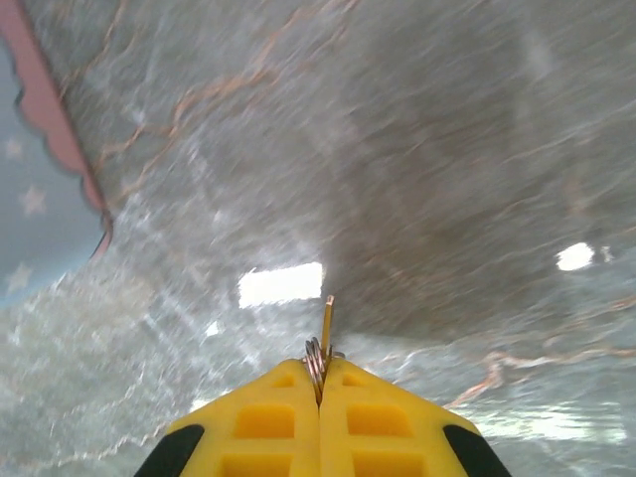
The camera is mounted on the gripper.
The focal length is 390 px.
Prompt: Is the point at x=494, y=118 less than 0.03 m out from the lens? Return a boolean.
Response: False

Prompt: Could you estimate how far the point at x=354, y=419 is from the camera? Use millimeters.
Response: Roughly 72 mm.

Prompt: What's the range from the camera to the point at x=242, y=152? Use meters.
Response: Roughly 0.09 m.

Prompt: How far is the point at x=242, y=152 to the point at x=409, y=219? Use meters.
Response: Roughly 0.04 m.

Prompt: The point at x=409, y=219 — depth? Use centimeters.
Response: Roughly 9 cm.

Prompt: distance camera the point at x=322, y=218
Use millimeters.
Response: Roughly 94 mm.

